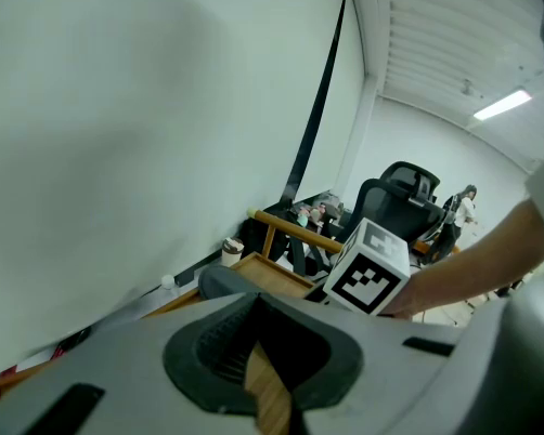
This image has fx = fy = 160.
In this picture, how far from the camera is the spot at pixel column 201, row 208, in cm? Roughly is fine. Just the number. 51
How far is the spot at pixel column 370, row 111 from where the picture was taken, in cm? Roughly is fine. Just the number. 218
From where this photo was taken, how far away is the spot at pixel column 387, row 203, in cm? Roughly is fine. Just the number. 79
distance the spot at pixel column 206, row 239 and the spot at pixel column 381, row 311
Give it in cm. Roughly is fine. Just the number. 59
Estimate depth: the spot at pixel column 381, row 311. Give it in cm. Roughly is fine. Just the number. 14
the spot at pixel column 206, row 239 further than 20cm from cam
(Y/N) Y
